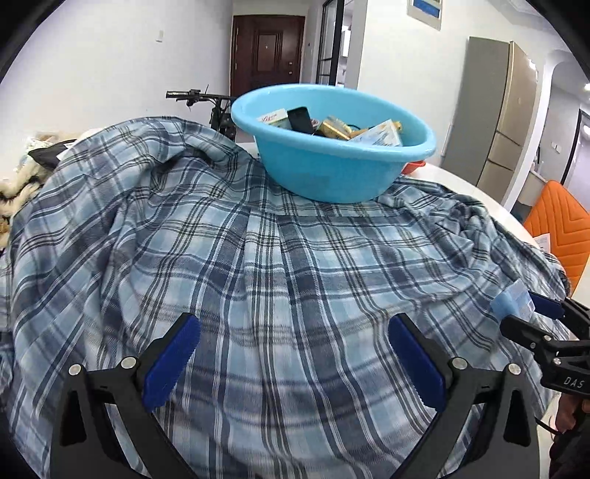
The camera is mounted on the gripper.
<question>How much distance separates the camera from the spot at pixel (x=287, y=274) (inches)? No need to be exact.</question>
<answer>About 8 in</answer>
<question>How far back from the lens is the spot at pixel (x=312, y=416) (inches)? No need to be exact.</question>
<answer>About 5 in</answer>
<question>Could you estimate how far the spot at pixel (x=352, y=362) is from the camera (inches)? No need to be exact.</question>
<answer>About 6 in</answer>
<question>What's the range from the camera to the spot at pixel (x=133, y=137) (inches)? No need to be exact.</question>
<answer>About 9 in</answer>
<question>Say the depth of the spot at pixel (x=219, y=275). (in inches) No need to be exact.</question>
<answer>About 8 in</answer>
